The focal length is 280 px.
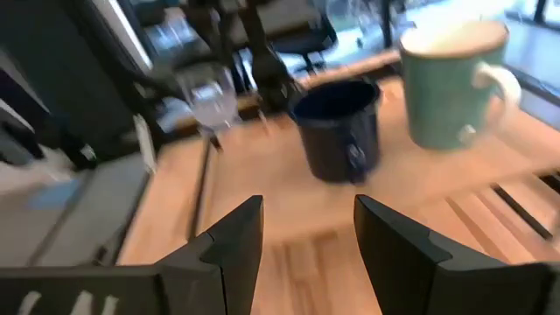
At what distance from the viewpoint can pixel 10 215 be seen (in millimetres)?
2467

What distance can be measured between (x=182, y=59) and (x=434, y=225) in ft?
3.848

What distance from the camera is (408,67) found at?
0.290m

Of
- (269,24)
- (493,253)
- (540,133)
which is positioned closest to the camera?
(540,133)

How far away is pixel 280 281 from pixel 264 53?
52.3 centimetres

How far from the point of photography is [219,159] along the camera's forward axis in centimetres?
43.8

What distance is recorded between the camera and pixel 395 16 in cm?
344.0

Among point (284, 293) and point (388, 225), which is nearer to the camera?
point (388, 225)

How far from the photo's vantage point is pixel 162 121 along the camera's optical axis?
846mm

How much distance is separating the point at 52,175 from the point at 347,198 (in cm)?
339.2

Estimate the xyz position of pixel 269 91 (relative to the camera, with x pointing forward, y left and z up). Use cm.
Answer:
(77.6, 4.0, 18.2)

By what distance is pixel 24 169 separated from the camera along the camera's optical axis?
2.715 m

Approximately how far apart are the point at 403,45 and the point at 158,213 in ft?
1.833

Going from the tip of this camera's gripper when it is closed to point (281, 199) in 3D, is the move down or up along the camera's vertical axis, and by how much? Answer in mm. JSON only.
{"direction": "down", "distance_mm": 31}

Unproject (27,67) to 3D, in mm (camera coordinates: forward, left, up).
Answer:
(2388, 2192, 768)

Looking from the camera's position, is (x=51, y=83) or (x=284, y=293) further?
(x=51, y=83)

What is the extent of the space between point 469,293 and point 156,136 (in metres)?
0.869

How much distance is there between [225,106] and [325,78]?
585 millimetres

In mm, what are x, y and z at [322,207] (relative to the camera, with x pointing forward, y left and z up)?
(311, -42, -55)

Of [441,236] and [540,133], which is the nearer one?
[441,236]

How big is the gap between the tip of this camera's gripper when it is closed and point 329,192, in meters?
0.221

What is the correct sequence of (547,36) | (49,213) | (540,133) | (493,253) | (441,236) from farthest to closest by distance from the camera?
(547,36) → (49,213) → (493,253) → (540,133) → (441,236)

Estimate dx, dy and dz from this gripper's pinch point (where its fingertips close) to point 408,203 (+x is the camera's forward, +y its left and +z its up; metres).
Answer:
(0.178, -0.115, -0.028)

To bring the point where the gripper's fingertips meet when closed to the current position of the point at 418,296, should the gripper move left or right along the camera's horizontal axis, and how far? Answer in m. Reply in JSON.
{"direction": "right", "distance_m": 0.020}

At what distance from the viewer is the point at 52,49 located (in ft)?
7.778

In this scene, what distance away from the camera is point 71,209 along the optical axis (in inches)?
90.43

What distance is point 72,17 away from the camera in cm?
61.4
